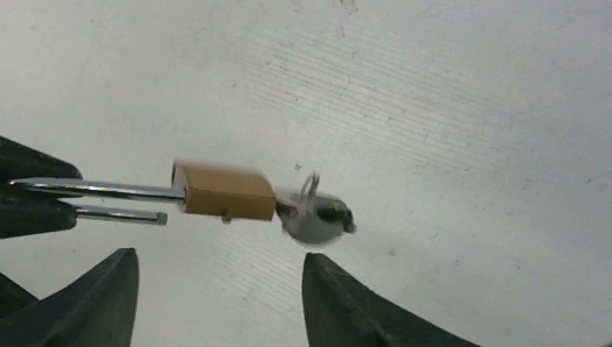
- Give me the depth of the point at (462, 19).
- 0.370 metres
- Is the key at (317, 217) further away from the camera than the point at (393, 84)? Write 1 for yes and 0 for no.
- 0
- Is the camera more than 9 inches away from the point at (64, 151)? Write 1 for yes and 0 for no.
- 1
